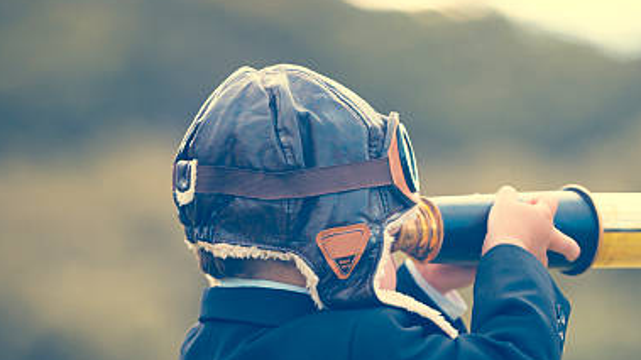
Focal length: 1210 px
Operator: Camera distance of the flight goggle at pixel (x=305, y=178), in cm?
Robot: The flight goggle at pixel (x=305, y=178) sits about 97 cm away.
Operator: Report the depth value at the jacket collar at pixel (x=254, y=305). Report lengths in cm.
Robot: Estimated at 99 cm.
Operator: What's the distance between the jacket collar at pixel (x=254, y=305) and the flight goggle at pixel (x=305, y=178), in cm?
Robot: Around 11 cm.
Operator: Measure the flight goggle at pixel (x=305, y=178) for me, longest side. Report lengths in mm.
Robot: It comes to about 198 mm.
